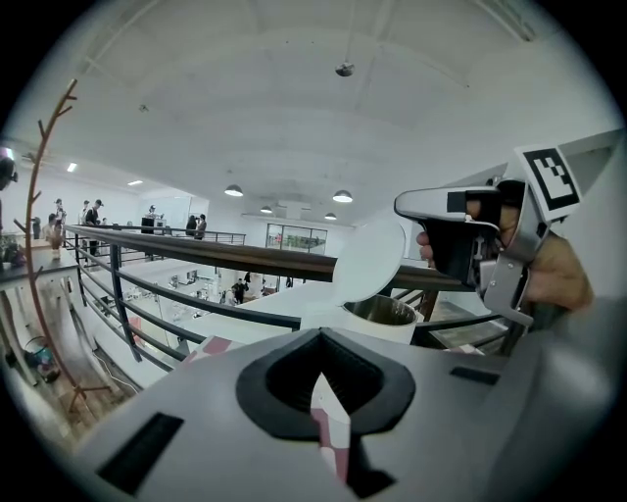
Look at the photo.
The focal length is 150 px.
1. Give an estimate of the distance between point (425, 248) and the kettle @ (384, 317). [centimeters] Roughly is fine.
16
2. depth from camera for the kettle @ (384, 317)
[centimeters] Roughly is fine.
25
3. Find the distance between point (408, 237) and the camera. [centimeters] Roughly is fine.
295
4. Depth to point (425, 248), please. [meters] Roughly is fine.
0.15
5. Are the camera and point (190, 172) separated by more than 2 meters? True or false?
True
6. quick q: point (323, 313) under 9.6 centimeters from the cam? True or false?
False
